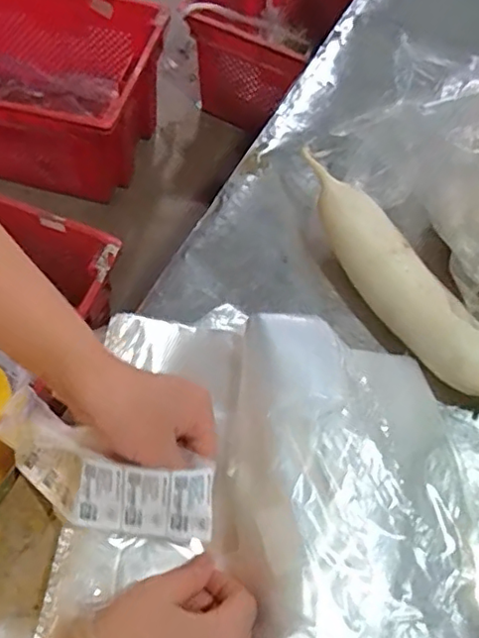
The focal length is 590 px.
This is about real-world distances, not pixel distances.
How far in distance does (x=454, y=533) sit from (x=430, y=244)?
0.934ft

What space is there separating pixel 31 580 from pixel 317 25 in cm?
179.8

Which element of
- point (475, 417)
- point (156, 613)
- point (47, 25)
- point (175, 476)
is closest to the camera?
point (156, 613)

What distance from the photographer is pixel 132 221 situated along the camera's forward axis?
162.9cm

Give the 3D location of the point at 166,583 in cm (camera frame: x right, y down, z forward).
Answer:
(-4.8, 17.2, 38.0)

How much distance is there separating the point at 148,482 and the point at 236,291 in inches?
9.21

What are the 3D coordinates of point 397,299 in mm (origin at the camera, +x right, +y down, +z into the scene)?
(137, -17, 540)

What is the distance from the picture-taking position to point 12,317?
355 millimetres

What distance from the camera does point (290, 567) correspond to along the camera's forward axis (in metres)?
0.380

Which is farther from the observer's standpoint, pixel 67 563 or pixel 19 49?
pixel 19 49

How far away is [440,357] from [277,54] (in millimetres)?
1263

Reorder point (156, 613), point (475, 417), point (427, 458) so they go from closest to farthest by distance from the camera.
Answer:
point (156, 613), point (427, 458), point (475, 417)

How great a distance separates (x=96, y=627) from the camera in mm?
338

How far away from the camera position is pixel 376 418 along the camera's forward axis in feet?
1.448

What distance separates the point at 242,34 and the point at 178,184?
452 millimetres

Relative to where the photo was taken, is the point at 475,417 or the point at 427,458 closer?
the point at 427,458

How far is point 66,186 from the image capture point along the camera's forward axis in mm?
1637

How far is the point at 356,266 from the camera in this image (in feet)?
1.852

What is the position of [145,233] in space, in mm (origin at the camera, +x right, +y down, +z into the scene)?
(-260, -234, 1605)

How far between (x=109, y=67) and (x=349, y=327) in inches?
57.04

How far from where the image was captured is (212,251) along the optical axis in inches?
23.67

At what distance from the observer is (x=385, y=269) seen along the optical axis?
54.1 cm

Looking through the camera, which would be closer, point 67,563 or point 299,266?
point 67,563
